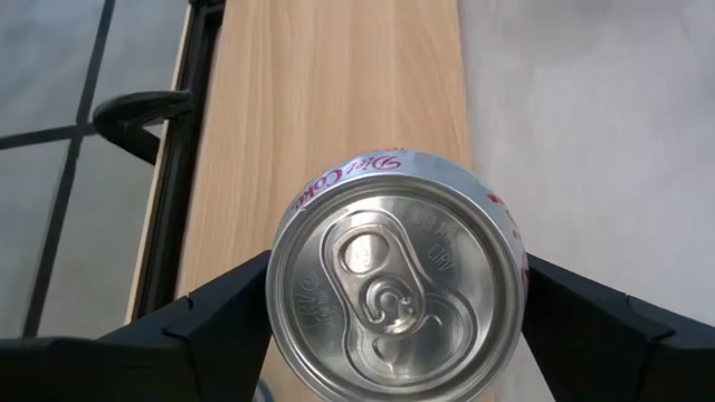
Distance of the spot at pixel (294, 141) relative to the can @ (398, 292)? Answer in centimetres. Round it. around 19 cm
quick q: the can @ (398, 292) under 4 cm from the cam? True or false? false
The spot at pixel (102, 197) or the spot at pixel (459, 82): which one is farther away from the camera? the spot at pixel (102, 197)
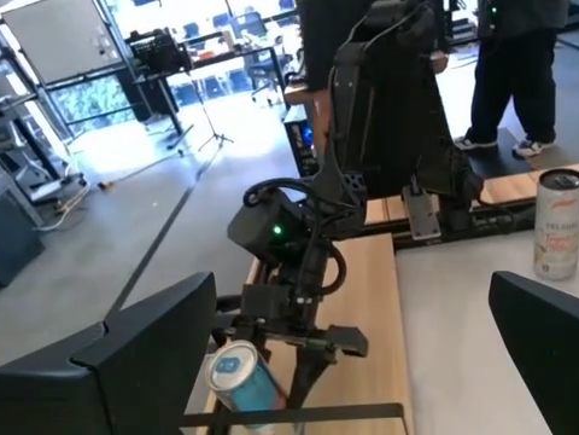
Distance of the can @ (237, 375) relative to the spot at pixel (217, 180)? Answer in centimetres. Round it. around 314 cm
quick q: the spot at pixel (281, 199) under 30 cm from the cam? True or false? false
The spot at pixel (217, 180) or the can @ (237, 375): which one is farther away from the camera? the spot at pixel (217, 180)
